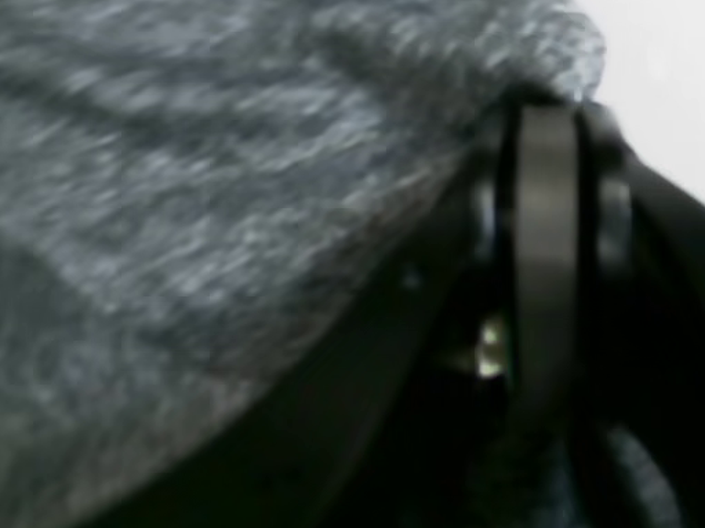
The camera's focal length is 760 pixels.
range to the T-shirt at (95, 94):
136 mm
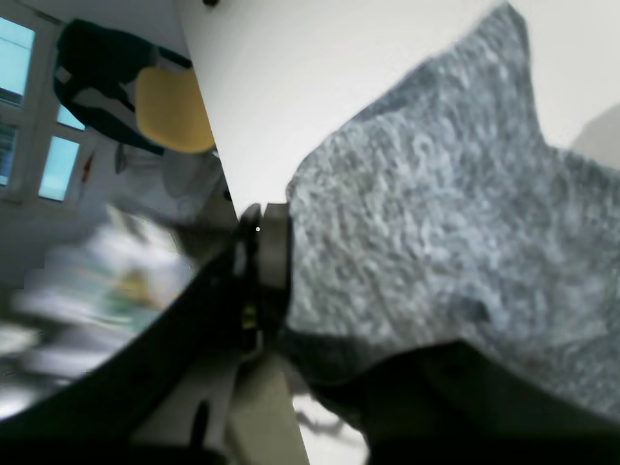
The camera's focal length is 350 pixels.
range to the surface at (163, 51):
1438 mm
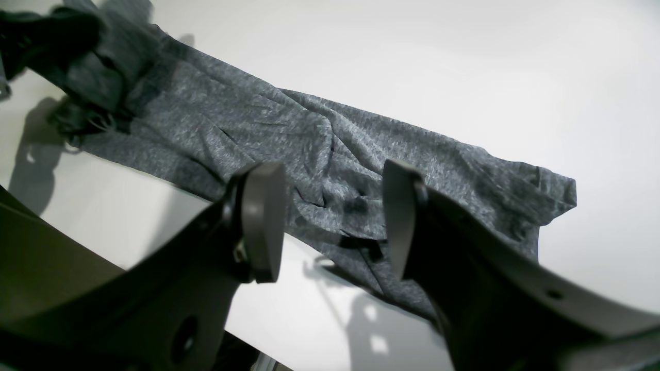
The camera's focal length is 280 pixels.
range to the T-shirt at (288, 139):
296 mm
